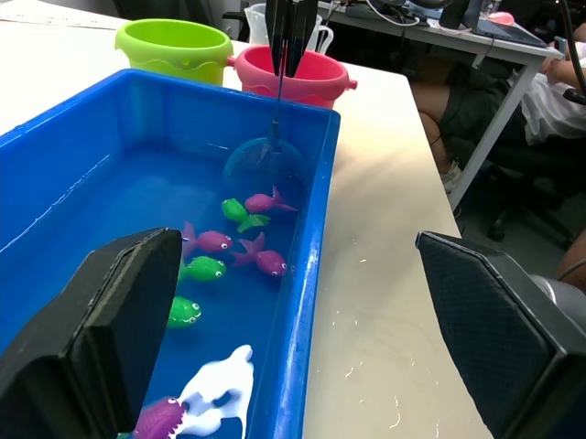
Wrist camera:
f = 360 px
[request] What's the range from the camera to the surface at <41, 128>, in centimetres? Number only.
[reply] 21.8
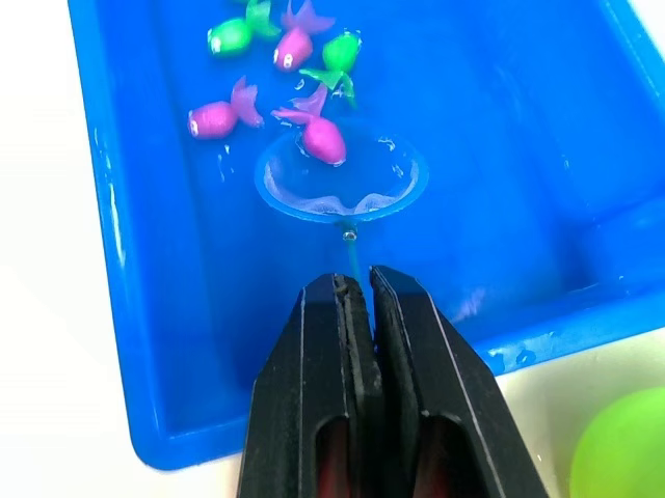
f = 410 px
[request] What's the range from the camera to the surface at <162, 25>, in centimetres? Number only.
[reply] 20.7
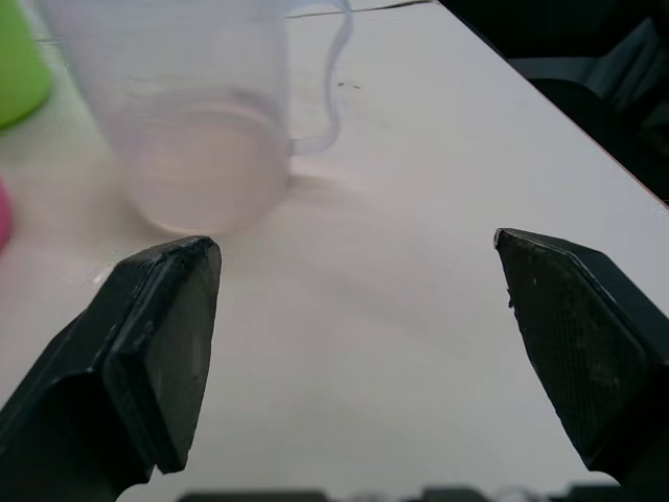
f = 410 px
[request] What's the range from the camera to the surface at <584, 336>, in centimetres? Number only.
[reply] 6.6
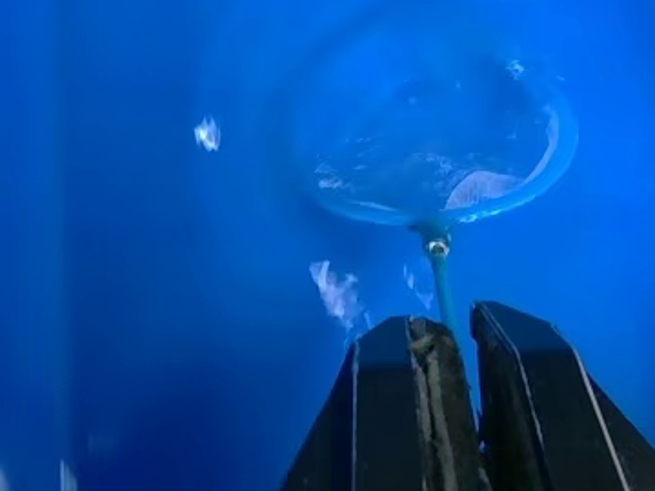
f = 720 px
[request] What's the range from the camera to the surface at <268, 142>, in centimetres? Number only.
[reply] 16.2
